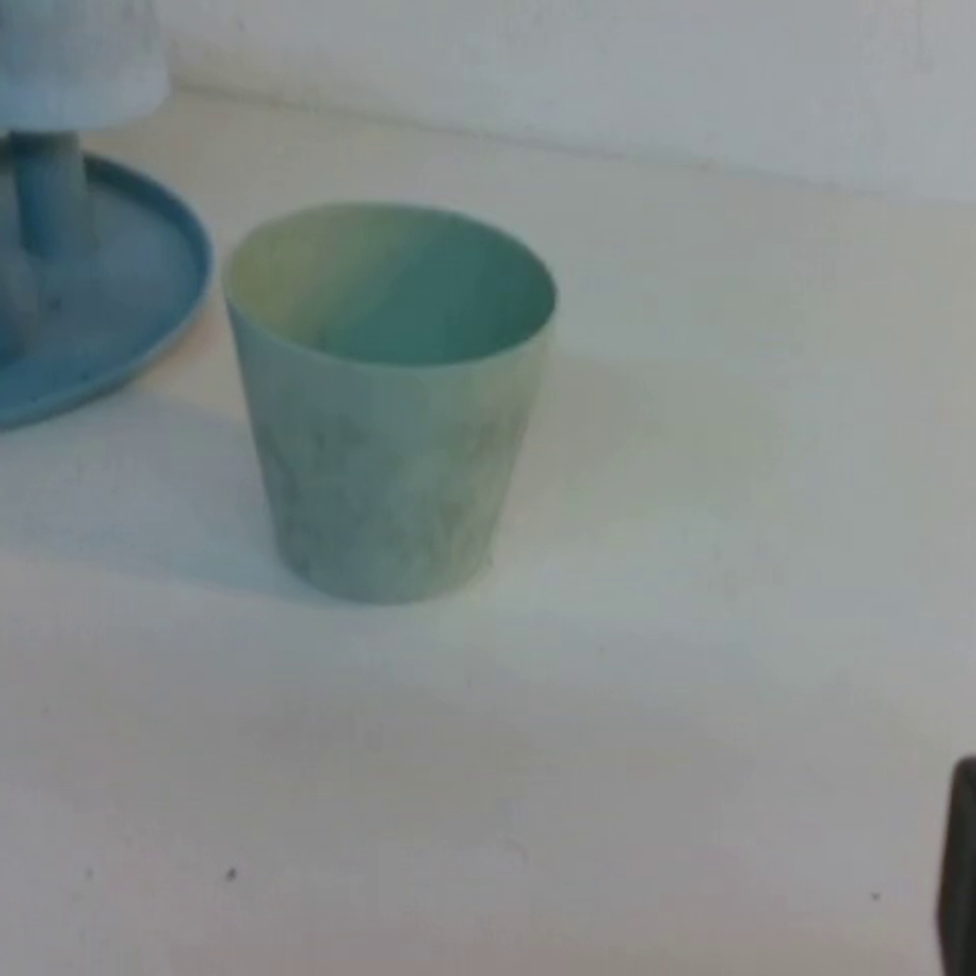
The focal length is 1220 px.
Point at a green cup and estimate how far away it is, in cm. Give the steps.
Pixel: (389, 320)
Endpoints: (374, 203), (448, 588)
Apparent size = √((448 - 374)² + (588 - 203)²) = 392 px
Actual size ≈ 10.3 cm
Depth = focal length × actual size / apparent size = 1220 × 10.3 / 392 = 32.1 cm
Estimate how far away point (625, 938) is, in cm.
26.1
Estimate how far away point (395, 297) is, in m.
0.335
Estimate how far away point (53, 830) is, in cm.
26.1
